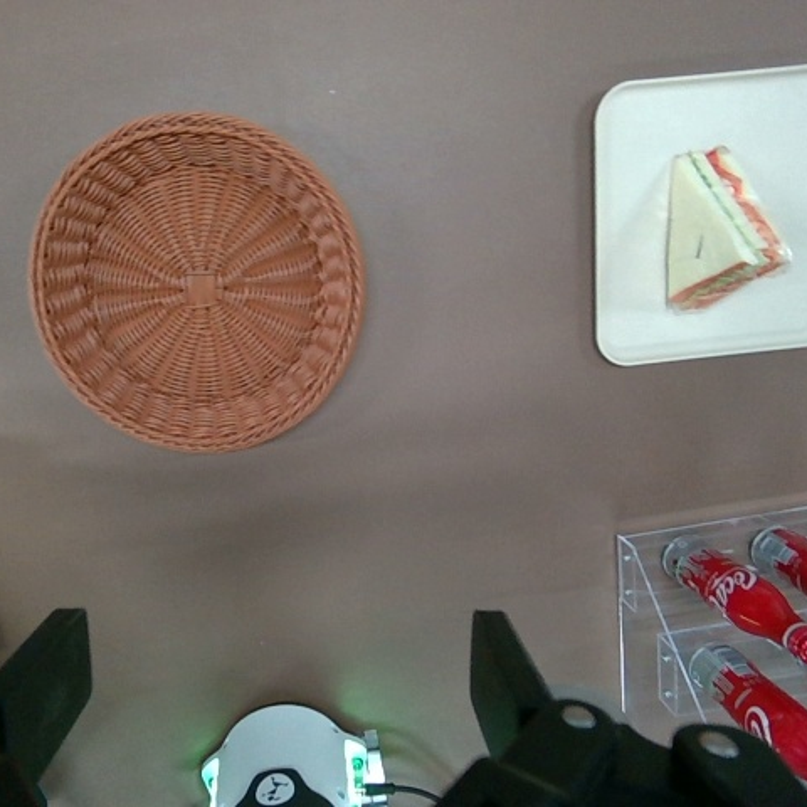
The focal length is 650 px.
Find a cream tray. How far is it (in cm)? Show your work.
Pixel: (632, 204)
Edge pixels: (730, 73), (730, 353)
Size in pixels = 353 - 73 = 280 px
Real size ≈ 26.7 cm
Depth = focal length × real size / size in pixels = 650 × 26.7 / 280 = 62.0 cm
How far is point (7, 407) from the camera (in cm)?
63.8
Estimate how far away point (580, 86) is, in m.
0.602
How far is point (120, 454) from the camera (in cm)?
65.5
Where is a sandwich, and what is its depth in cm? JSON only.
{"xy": [718, 231], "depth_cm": 56.8}
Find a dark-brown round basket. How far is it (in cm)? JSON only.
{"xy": [195, 281], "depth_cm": 60.7}
